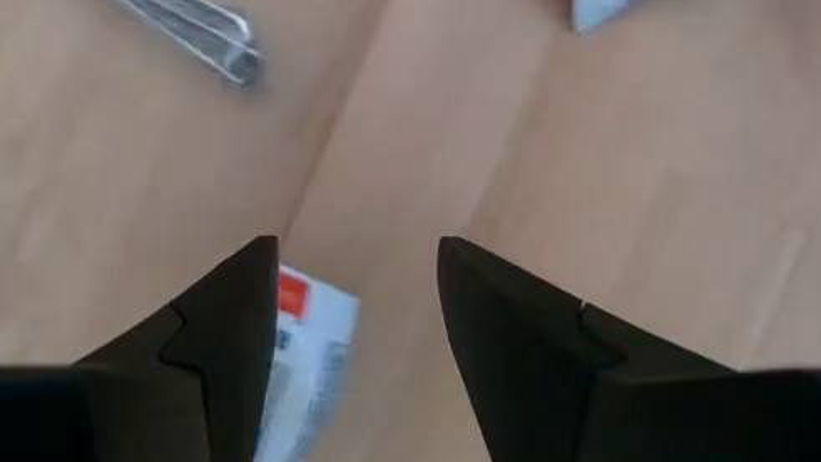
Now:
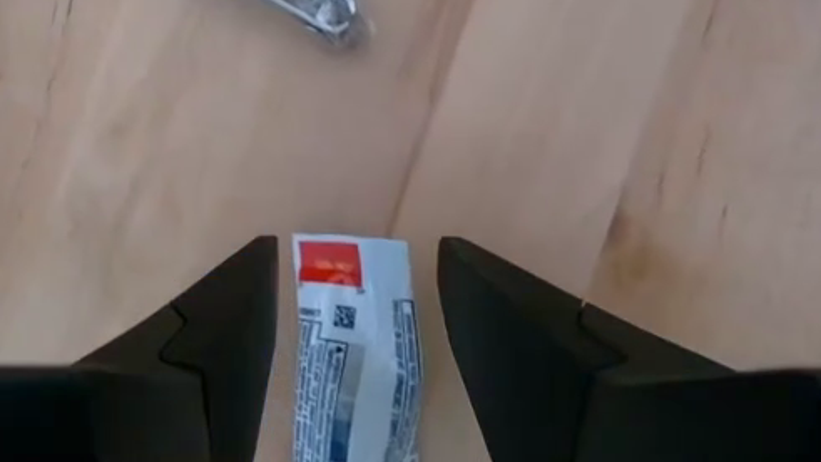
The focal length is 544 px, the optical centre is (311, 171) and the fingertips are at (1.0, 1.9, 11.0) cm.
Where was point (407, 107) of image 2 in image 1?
[296, 153]
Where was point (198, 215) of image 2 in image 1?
[94, 236]
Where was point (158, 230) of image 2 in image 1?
[51, 248]
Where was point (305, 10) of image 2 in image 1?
[213, 59]
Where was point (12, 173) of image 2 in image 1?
out of view
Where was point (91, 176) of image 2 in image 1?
out of view
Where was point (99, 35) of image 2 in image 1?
out of view
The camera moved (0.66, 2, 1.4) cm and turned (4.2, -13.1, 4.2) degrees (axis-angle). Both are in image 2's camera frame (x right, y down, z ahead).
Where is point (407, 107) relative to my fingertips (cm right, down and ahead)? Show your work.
In image 1: (296, 153)
Lens distortion: small
Corrected for the turn = (296, 153) rotated by (-4.2, 13.1, -4.2) degrees = (422, 190)
Parallax in y = 190 - 107 = 83 px
Pixels from centre = 190 - 171 = 19 px
Depth = (focal length · move down - pixels from centre · move ahead) / parallax = (544 · 2 - 19 · 1.4) / 83 = (1088 - 26.6) / 83 = 1061.4 / 83 = 12.8 cm
Right of the camera = (x - centre x) · depth / focal length = (407 - 311) · 12.8 / 544 = 2.3 cm
Down from the camera = (y - centre y) · depth / focal length = (107 - 171) · 12.8 / 544 = -1.5 cm
From the fingertips = (right, down, depth) - fingertips = (2.3, -1.5, 12.8) - (1.0, 1.9, 11.0) = (1.3, -3.4, 1.8) cm
If I closed now, would that point be between the fingertips? no
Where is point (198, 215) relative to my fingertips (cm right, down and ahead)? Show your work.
In image 1: (94, 236)
Lens distortion: small
Corrected for the turn = (94, 236) rotated by (-4.2, 13.1, -4.2) degrees = (233, 282)
Parallax in y = 282 - 215 = 67 px
Pixels from centre = 282 - 171 = 111 px
Depth = (focal length · move down - pixels from centre · move ahead) / parallax = (544 · 2 - 111 · 1.4) / 67 = (1088 - 155.4) / 67 = 932.6 / 67 = 13.9 cm
Right of the camera = (x - centre x) · depth / focal length = (198 - 311) · 13.9 / 544 = -2.9 cm
Down from the camera = (y - centre y) · depth / focal length = (215 - 171) · 13.9 / 544 = 1.1 cm
From the fingertips = (right, down, depth) - fingertips = (-2.9, 1.1, 13.9) - (1.0, 1.9, 11.0) = (-3.9, -0.8, 2.9) cm
If I closed now, would that point be between the fingertips? no
